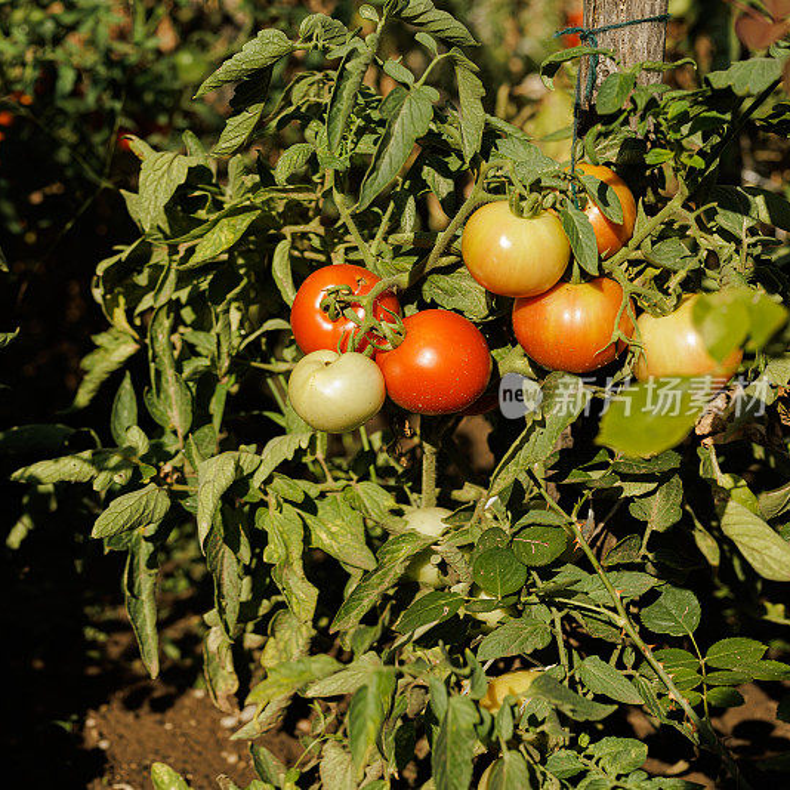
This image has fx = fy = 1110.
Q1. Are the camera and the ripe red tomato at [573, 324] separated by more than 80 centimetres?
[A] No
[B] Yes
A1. [A] No

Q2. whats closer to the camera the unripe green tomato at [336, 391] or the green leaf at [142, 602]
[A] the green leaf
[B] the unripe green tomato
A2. [B] the unripe green tomato

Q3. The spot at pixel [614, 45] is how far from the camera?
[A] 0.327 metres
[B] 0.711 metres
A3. [B] 0.711 metres

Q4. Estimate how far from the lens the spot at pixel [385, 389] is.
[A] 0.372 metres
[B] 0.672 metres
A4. [B] 0.672 metres

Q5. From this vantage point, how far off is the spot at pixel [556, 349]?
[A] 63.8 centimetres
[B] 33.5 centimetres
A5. [A] 63.8 centimetres

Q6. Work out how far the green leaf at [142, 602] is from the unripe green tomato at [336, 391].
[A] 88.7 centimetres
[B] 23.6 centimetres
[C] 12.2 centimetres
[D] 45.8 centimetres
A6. [B] 23.6 centimetres

